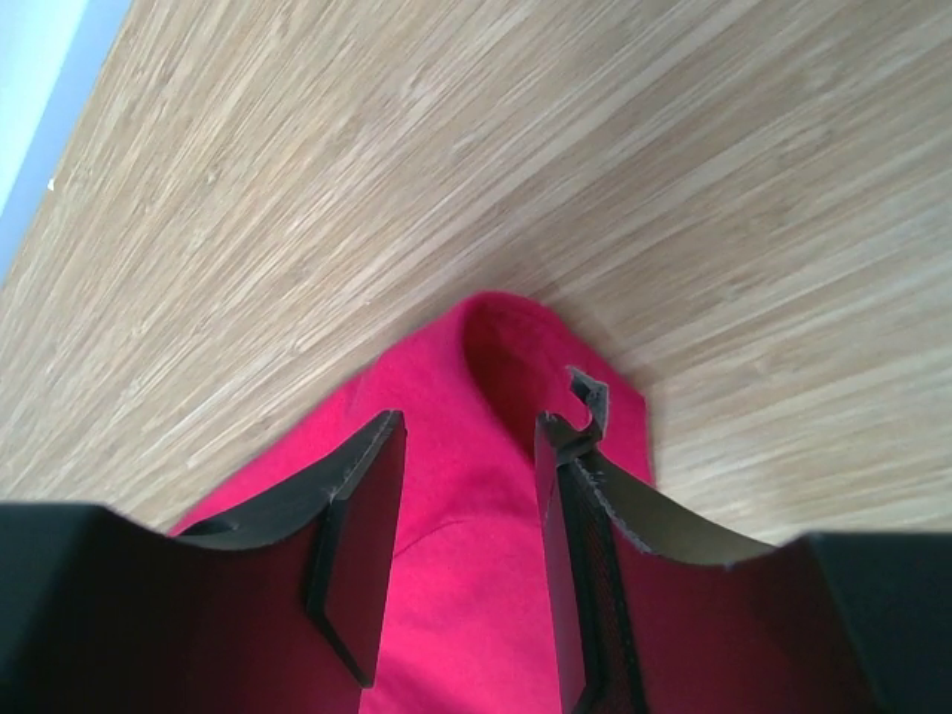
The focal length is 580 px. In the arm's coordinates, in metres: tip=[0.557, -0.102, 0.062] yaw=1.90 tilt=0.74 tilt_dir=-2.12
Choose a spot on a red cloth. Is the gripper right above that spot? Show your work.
Red cloth: pixel (467, 646)
Where the gripper would land: (526, 383)
Gap right in the picture ≈ -0.026 m
Gap up in the picture ≈ -0.125 m
Picture right, in the arm's axes = (cos(yaw), sin(yaw)) = (cos(1.90), sin(1.90)) = (-0.323, 0.946)
Picture up, in the arm's axes = (-sin(yaw), cos(yaw)) = (-0.946, -0.323)
Move = gap right × picture right + gap up × picture up = -0.026 × (-0.323, 0.946) + (-0.125) × (-0.946, -0.323) = (0.127, 0.016) m
Goal = tip + move = (0.557, -0.102) + (0.127, 0.016) = (0.684, -0.086) m
Distance to move = √(0.127² + 0.016²) = 0.128 m
Lined up (within 0.02 m)? 0.128 ≥ 0.02, so no
